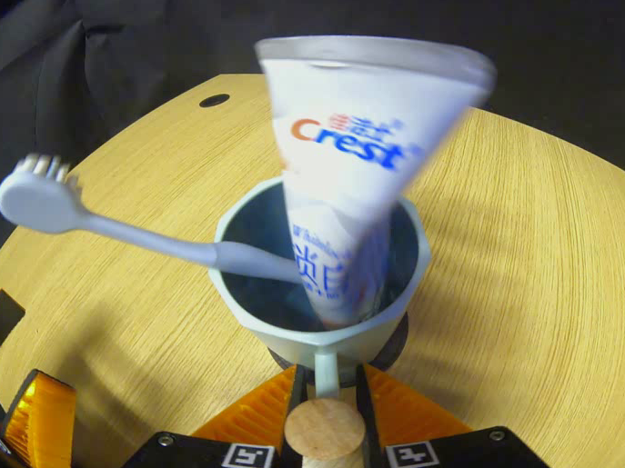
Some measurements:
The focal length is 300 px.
the surface at (539, 136) camera range: 26 cm
direct distance the surface at (481, 164)–the surface at (470, 212): 7 cm
extra camera distance the surface at (157, 68) compared to the surface at (481, 164): 16 cm
larger camera distance the surface at (459, 180) or the surface at (479, 254): the surface at (459, 180)
